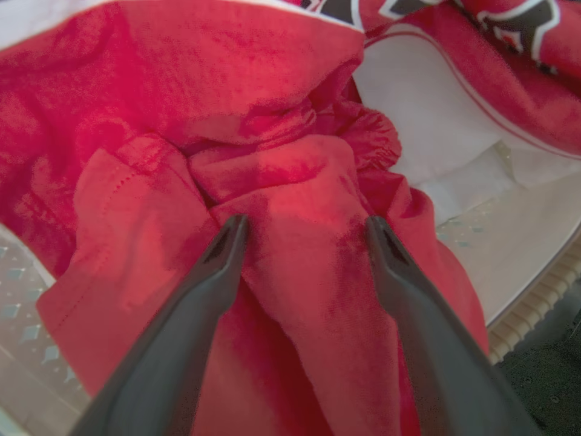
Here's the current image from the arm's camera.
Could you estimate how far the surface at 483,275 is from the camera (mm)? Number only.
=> 136
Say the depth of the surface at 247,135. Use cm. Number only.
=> 12.9
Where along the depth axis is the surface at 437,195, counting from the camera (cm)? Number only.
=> 18.4
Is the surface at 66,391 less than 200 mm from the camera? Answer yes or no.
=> Yes.
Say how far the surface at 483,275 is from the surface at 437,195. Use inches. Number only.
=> 2.5
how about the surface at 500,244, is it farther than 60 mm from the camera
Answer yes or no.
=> Yes.
